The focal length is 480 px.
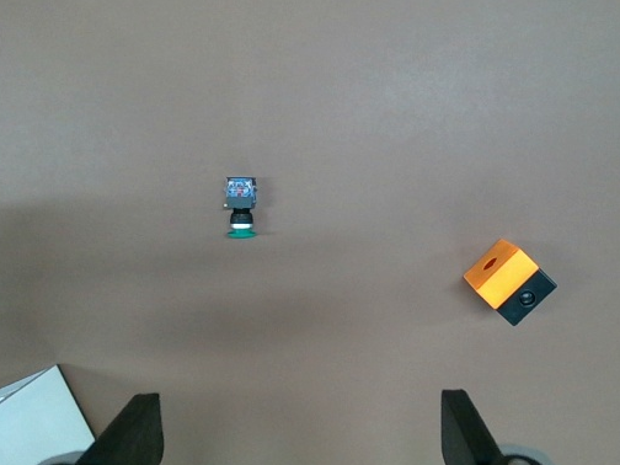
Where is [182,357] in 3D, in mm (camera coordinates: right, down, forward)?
(-180, 177, 685)

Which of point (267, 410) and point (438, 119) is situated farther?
point (267, 410)

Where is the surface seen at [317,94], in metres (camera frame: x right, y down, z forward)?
(0.011, -0.178, 0.610)

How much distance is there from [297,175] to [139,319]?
30.2 centimetres

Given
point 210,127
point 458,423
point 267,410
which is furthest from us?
point 267,410

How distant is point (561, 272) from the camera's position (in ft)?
2.027

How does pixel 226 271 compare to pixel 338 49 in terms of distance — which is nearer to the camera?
pixel 338 49

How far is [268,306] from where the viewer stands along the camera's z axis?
66.3 centimetres

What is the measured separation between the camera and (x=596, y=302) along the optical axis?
620mm

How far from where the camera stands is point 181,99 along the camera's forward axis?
62.8 cm

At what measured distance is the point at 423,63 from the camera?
591 millimetres

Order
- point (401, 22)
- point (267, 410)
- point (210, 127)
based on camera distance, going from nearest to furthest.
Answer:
point (401, 22), point (210, 127), point (267, 410)

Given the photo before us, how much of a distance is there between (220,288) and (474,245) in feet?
1.143

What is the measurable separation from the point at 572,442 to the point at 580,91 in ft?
1.585

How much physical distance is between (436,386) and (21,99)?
27.06 inches

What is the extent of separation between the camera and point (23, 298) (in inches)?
27.30

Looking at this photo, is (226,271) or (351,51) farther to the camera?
(226,271)

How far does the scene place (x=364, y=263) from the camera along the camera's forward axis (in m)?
0.641

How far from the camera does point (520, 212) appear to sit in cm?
61.0

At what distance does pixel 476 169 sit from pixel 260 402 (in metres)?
0.442

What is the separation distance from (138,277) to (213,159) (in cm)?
19.7

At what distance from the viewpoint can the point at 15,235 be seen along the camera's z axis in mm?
680

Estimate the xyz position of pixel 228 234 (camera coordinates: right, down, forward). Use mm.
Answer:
(-107, 2, 631)
